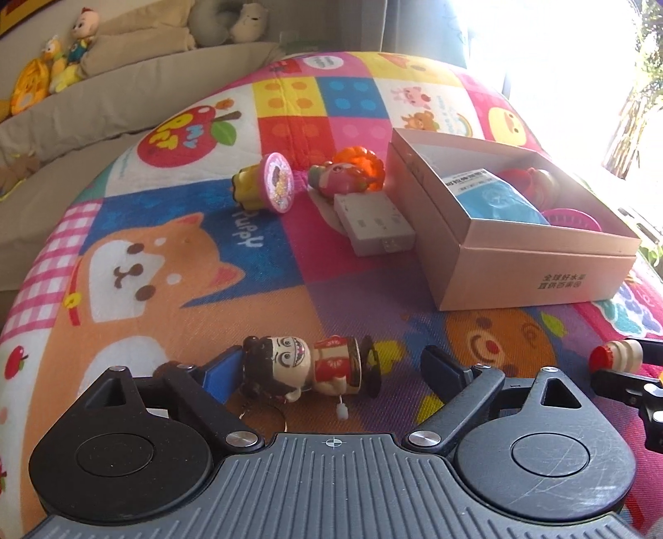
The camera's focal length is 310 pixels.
[request] distance camera the pink-topped stamp toy
[reply] 250 millimeters from the camera.
[request] The surface at column 229, row 260 or the surface at column 356, row 200, farther from camera?
[reply] the surface at column 356, row 200
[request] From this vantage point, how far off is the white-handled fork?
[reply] I can't see the white-handled fork here.
[request] Give a pixel on the play mat, and its distance along the optical axis in millimeters.
[reply] column 165, row 290, 199 millimeters
[request] Where in the image do you see the doll keychain, and how far from the camera (in millimeters)?
[reply] column 311, row 369, 126 millimeters
[request] ok so the white rectangular block and the surface at column 486, row 161, which one is further away from the camera in this shot
[reply] The surface at column 486, row 161 lies farther out.
[request] Tell me the distance from the viewpoint to the surface at column 508, row 92.
[reply] The surface at column 508, row 92 sits about 2084 millimeters away.
